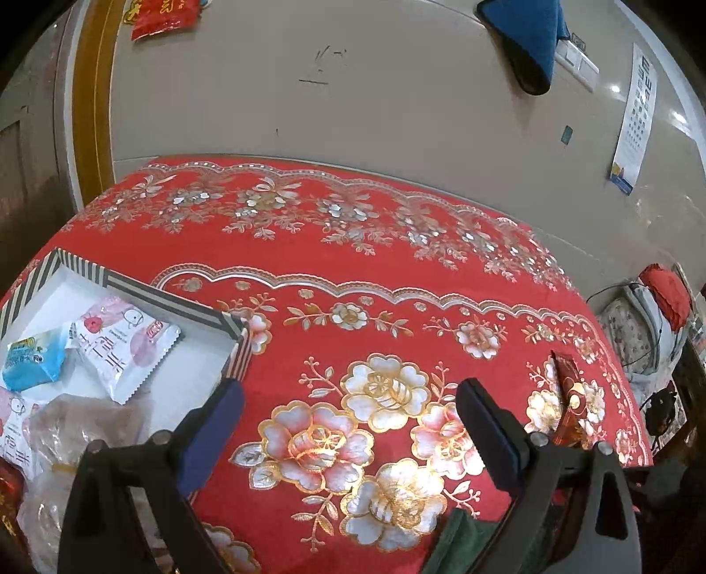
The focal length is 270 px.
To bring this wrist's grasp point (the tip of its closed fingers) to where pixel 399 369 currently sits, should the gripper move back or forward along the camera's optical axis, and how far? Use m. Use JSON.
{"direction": "forward", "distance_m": 0.053}

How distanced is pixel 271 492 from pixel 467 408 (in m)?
0.10

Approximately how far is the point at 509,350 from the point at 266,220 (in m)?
0.28

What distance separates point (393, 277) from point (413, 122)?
1.160 ft

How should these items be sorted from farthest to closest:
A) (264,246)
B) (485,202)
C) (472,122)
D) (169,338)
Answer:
(485,202)
(472,122)
(264,246)
(169,338)

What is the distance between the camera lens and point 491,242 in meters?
0.38

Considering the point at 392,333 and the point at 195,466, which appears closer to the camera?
the point at 195,466

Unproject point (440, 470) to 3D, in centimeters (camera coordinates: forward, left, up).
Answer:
(13.6, -5.6, -10.1)

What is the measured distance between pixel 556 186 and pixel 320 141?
570 mm

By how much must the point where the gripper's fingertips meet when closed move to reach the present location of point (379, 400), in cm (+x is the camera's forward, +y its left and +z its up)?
(3.3, -2.0, -2.6)

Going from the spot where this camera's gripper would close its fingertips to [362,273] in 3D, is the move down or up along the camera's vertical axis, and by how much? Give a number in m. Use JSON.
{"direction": "up", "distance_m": 0.062}

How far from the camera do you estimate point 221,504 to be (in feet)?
0.32

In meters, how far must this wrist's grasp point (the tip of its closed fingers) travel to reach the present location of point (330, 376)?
0.04

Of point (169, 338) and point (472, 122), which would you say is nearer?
point (169, 338)

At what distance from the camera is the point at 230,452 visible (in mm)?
118

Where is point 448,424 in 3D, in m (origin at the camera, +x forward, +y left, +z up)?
(0.159, -0.067, -0.080)

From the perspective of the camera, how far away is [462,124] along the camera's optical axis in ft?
1.32

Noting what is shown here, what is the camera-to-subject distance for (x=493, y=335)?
0.757 ft

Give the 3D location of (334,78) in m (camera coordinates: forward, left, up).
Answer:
(0.348, 0.024, 0.388)

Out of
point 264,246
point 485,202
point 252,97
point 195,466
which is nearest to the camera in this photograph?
point 195,466

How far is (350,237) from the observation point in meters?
0.29

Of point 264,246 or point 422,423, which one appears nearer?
point 422,423

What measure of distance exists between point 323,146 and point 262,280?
0.36m

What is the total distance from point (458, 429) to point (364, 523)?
3.45 inches

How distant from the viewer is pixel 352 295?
225 millimetres

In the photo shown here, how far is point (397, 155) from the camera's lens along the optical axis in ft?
1.50

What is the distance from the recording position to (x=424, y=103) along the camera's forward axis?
0.38 metres
